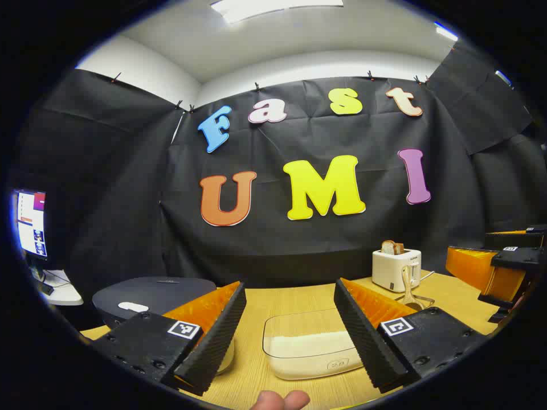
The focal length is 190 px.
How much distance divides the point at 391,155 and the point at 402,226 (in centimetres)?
37.0

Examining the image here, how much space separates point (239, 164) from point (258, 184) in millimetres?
176

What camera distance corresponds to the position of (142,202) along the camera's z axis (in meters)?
0.813

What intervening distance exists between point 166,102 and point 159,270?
4.011 feet

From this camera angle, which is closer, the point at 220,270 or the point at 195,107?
the point at 220,270

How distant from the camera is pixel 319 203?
724 mm

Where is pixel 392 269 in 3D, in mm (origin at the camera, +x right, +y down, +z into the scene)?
(375, 236, 454)

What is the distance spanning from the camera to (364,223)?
2.182 ft

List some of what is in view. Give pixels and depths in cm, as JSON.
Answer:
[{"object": "wooden table", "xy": [282, 299], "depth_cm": 58.8}]

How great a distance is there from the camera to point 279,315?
0.457 m

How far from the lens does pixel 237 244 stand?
30.28 inches

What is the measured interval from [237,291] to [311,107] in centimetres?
97.2

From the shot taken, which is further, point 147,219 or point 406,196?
point 147,219

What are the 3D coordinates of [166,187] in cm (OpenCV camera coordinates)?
(-65.9, -12.0, 96.9)

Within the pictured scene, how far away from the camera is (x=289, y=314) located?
45.6cm

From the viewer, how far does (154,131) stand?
2.858ft

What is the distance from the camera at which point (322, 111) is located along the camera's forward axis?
779 mm

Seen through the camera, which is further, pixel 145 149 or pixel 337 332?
pixel 145 149
